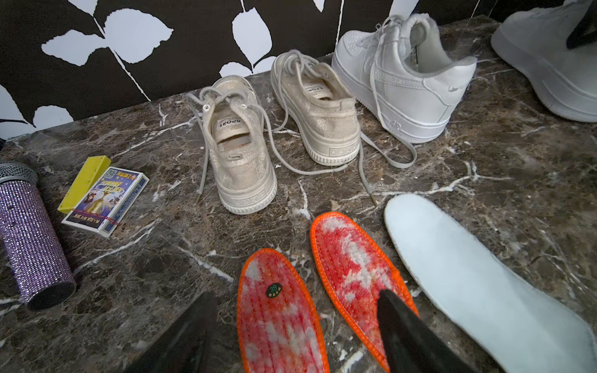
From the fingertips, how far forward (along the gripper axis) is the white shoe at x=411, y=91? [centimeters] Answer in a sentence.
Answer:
The white shoe at x=411, y=91 lies ahead of the gripper tips, along the gripper axis, by 23.8 centimeters.
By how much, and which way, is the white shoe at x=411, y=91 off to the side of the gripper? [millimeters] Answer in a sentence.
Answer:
The lateral move that lines the hand up with the white shoe at x=411, y=91 is 158 millimeters right.
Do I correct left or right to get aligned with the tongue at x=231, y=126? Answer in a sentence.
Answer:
To reach the tongue at x=231, y=126, the hand has to go left.
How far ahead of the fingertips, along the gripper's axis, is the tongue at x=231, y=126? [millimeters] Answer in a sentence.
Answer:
In the gripper's forward direction, the gap from the tips to the tongue at x=231, y=126 measures 229 millimeters.
